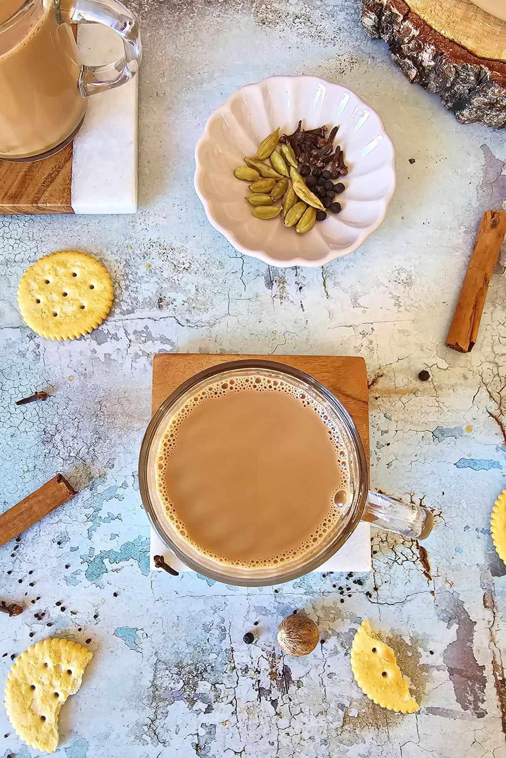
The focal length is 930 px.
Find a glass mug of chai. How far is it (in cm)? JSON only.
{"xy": [259, 476], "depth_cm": 40.0}
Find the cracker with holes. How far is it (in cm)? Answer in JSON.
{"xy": [43, 689], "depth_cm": 42.6}
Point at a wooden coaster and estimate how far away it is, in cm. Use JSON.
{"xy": [316, 366], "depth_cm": 42.4}
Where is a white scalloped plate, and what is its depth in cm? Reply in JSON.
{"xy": [285, 114], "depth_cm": 43.8}
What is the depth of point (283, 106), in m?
0.437
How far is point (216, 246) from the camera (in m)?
0.449
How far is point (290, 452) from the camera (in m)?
0.402
